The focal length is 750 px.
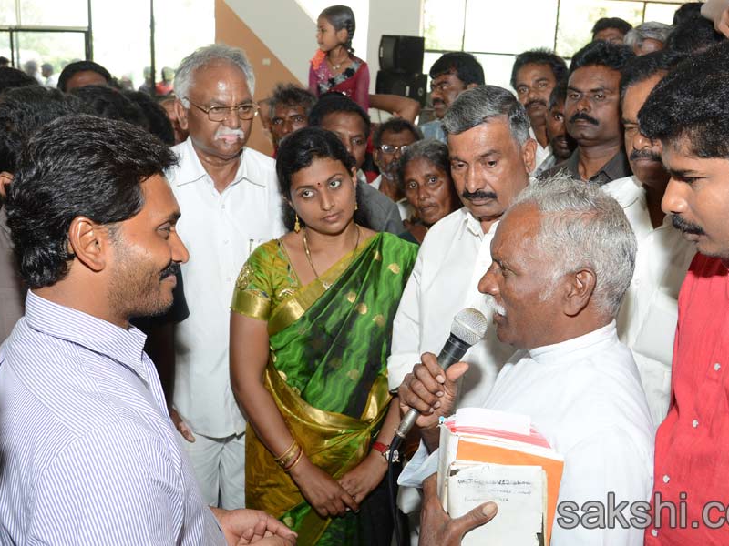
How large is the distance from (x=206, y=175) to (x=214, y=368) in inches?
29.0

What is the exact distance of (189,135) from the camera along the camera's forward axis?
2998 millimetres

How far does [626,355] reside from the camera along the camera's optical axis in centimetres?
163

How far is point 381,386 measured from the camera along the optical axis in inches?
104

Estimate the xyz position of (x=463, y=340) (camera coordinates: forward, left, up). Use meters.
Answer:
(1.72, -0.23, -0.16)

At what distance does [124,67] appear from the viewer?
1128 cm

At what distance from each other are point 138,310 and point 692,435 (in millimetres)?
1122

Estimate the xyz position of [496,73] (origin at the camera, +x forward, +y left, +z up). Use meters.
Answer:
(11.79, -2.09, 3.17)

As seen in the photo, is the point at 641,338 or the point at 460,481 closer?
the point at 460,481

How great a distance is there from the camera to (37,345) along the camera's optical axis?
134 cm

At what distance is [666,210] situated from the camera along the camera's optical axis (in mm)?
1421

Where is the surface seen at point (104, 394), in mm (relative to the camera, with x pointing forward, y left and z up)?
(1280, 442, -207)

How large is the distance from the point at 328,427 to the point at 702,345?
4.58 ft

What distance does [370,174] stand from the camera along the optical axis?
528cm

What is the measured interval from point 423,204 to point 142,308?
88.9 inches

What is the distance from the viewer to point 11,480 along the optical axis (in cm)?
124

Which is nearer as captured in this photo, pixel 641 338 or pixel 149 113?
pixel 641 338

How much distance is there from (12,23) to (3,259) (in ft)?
34.5

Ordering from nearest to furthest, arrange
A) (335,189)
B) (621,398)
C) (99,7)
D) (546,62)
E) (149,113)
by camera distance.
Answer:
1. (621,398)
2. (335,189)
3. (149,113)
4. (546,62)
5. (99,7)

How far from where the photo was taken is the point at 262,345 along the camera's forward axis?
2.58 meters

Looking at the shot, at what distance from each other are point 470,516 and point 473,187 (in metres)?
1.33

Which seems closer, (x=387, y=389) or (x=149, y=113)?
(x=387, y=389)

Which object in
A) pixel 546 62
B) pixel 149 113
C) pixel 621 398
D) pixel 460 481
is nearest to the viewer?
pixel 460 481
